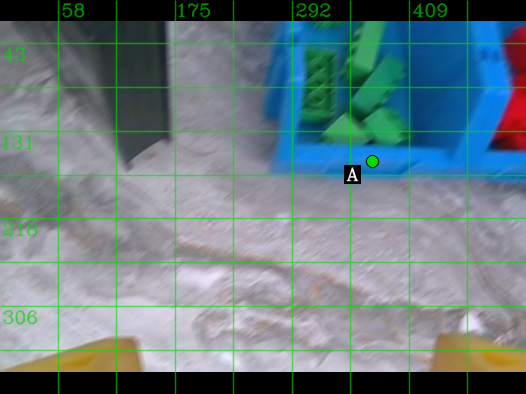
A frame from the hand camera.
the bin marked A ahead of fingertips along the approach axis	27.6 centimetres
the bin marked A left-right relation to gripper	right
